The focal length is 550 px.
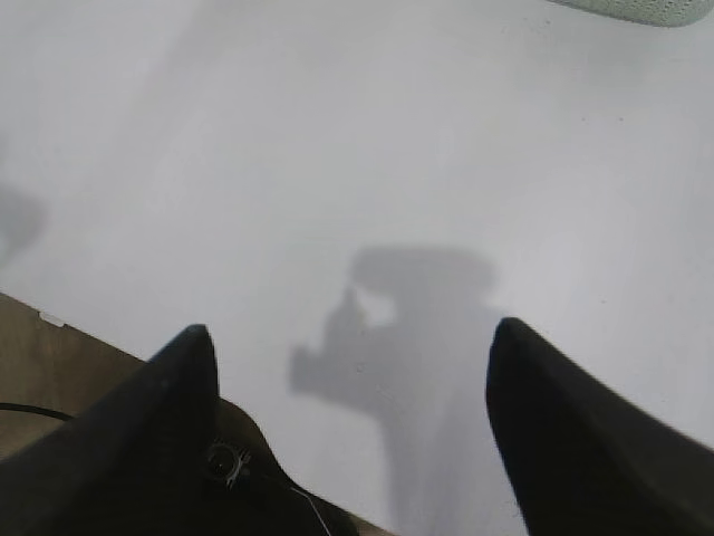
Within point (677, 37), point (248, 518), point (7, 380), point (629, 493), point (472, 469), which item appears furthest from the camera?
point (7, 380)

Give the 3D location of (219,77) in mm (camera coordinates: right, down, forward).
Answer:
(-105, -128, 413)

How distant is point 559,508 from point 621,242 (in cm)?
28.4

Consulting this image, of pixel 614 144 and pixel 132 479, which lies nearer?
pixel 132 479

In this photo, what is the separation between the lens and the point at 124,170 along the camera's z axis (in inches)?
15.28

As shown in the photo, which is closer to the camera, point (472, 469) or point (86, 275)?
point (472, 469)

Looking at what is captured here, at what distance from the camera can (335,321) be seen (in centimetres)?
33.3

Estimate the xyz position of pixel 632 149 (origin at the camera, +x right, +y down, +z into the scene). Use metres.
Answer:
(0.178, -0.064, 0.361)

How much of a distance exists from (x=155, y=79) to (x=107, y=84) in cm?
3.8

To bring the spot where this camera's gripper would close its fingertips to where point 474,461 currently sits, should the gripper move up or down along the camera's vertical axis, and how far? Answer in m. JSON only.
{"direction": "down", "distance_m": 0.090}

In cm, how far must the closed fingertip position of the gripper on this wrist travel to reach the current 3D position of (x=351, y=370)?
20.5

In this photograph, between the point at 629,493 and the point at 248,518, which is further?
the point at 248,518

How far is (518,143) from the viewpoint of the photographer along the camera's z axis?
37.0cm

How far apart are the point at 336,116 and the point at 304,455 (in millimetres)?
226

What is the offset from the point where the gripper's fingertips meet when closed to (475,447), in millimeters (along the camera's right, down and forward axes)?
(64, 83, 178)

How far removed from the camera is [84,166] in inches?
15.43

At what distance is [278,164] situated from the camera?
379 millimetres

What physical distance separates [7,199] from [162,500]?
1.223 feet

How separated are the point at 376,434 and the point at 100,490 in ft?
0.826

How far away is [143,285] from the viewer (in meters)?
0.353

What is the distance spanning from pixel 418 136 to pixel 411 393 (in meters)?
0.174

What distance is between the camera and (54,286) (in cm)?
35.8

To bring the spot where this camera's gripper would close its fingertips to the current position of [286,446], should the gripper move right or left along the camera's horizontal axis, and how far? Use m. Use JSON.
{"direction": "left", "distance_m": 0.040}

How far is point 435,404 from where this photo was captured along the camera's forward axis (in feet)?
1.015

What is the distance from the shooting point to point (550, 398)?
0.089m

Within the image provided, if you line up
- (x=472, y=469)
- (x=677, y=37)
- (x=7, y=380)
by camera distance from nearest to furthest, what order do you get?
(x=472, y=469), (x=677, y=37), (x=7, y=380)

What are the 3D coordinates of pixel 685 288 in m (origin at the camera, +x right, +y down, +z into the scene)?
(0.190, 0.024, 0.322)
